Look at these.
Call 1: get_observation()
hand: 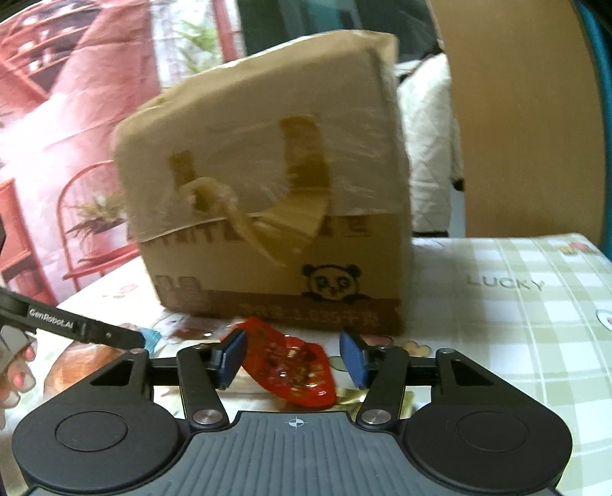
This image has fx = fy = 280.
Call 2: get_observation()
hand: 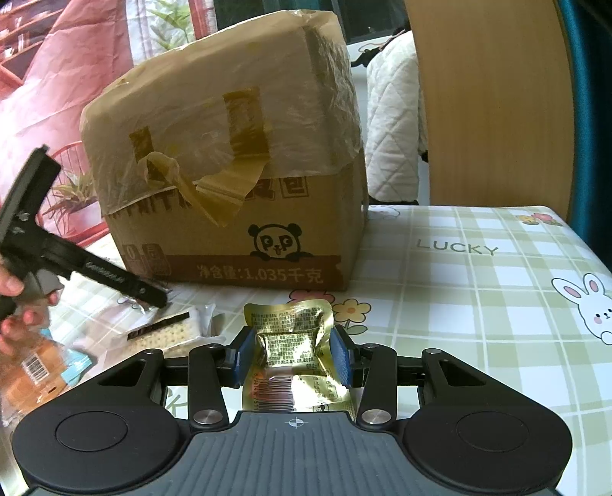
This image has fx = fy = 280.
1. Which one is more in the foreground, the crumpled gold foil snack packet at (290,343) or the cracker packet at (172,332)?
crumpled gold foil snack packet
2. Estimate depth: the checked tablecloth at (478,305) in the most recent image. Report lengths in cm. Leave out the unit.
19.2
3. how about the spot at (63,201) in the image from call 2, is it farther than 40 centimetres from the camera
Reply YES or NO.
YES.
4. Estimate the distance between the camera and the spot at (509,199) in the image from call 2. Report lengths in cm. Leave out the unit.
41.9
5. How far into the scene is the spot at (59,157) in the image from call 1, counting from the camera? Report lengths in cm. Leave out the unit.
71.4
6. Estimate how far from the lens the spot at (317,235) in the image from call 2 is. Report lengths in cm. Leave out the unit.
22.1
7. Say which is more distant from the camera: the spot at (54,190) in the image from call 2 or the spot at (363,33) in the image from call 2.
spot at (363,33) in the image from call 2
